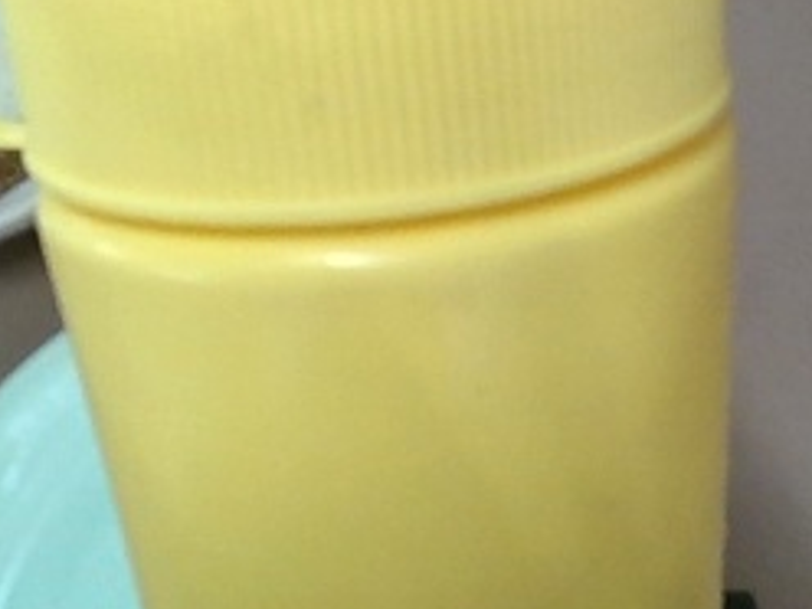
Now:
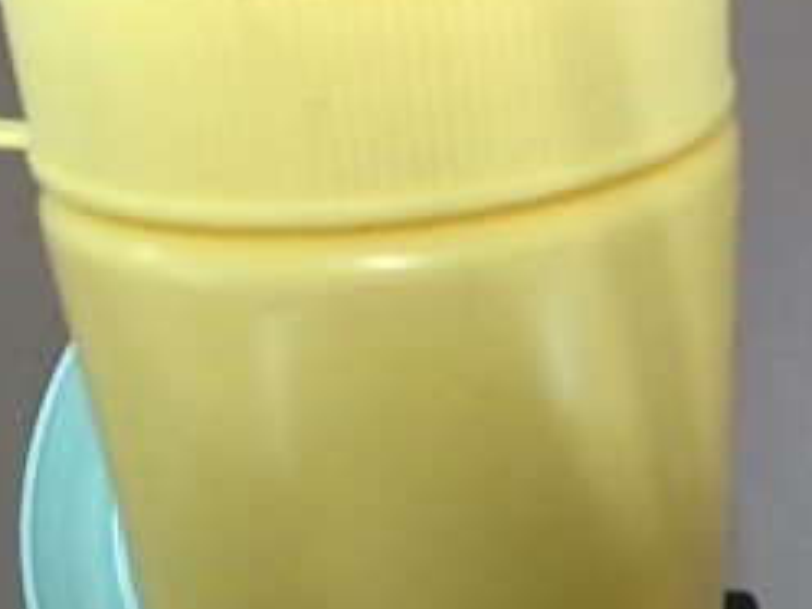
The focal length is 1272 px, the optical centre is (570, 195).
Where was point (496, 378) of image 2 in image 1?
moved
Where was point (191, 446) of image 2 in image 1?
moved
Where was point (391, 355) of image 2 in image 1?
moved
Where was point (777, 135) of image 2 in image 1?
hidden
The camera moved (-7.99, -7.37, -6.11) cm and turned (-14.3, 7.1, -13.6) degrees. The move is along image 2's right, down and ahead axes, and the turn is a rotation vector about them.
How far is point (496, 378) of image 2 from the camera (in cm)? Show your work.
Match in image 1: it moved, so can't triangulate
Estimated depth ≈ 8.9 cm
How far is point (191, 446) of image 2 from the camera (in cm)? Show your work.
Match in image 1: it moved, so can't triangulate
Estimated depth ≈ 9.0 cm
